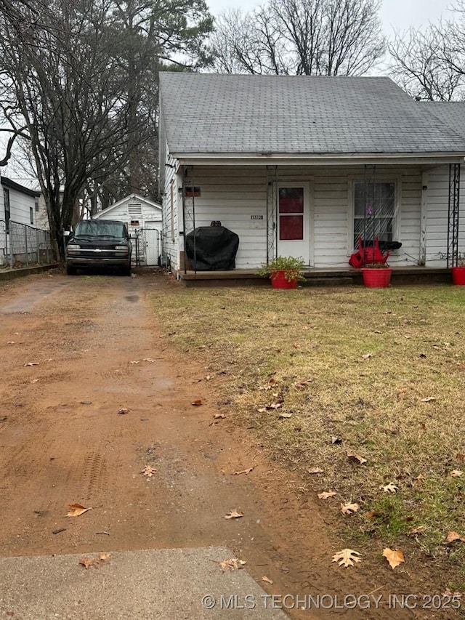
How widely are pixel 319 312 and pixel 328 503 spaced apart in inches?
212

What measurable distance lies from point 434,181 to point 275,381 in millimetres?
10603

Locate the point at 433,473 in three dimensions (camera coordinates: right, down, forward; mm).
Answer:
(1067, 868, 2707)

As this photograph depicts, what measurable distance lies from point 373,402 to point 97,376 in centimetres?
256

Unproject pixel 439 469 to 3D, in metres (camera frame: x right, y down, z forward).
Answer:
(1.12, 0.86, 2.74)

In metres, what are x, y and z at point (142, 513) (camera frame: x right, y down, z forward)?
(-0.45, 1.01, 2.54)

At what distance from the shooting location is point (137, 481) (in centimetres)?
286

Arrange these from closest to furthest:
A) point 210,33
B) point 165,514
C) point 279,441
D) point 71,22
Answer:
point 165,514 → point 279,441 → point 71,22 → point 210,33

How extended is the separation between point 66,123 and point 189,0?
486 inches

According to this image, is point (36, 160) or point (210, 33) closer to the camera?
point (36, 160)

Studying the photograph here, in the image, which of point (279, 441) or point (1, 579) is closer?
point (1, 579)

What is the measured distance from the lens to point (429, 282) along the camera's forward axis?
1220 cm

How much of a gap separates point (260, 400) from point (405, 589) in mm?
2113

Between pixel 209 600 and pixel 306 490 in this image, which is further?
pixel 306 490

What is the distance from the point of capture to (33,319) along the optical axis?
7840mm

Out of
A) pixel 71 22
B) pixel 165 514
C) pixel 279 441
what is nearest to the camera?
pixel 165 514

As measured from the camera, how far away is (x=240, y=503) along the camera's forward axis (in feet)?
8.62

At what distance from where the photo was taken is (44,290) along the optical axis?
1169cm

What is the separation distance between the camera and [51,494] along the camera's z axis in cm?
272

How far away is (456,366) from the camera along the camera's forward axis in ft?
15.1

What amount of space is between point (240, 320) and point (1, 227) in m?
11.6

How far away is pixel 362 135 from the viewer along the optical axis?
12.4m

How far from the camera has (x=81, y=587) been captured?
1990mm
